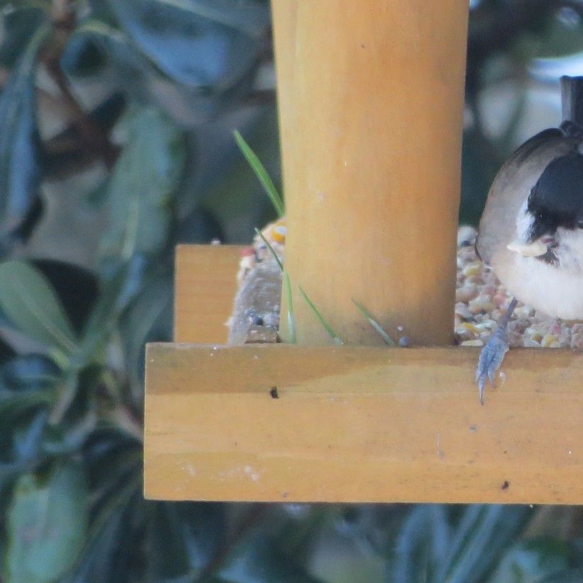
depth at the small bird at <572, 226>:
37 cm
